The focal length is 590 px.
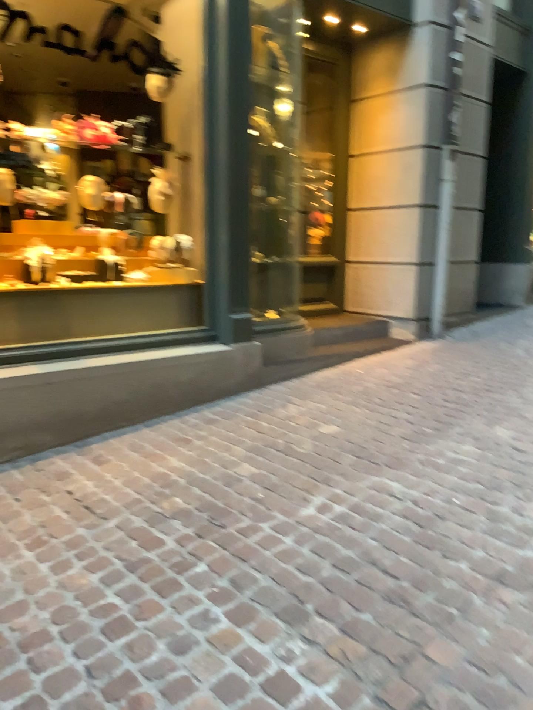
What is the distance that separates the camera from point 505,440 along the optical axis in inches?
119

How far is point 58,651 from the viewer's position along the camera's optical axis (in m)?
1.71

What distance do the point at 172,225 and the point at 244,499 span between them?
7.71 feet

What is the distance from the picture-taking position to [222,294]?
3.86 m

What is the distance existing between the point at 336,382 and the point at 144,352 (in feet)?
4.38

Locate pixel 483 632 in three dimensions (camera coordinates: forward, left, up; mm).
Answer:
(1701, -625, -820)

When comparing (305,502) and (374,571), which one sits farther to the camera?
(305,502)

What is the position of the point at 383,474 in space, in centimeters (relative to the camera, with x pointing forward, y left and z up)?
(273, -54, -59)

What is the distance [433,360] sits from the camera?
453cm

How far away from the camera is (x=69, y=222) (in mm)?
3820

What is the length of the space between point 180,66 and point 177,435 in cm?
252

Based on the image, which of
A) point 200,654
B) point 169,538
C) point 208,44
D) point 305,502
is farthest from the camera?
point 208,44

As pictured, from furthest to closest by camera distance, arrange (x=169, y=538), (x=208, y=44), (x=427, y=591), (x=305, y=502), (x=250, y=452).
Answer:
(x=208, y=44) > (x=250, y=452) > (x=305, y=502) > (x=169, y=538) > (x=427, y=591)

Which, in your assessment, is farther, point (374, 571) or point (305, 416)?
point (305, 416)

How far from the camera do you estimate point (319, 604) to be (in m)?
1.87

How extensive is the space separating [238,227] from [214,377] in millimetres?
984

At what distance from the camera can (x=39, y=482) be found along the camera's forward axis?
2.79m

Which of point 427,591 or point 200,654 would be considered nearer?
point 200,654

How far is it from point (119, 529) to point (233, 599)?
65 centimetres

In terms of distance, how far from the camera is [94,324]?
3.61 metres

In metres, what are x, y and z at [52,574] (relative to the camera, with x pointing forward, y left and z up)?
(2.07, 0.74, -0.80)

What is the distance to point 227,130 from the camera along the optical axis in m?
3.72

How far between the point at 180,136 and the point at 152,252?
2.75 feet
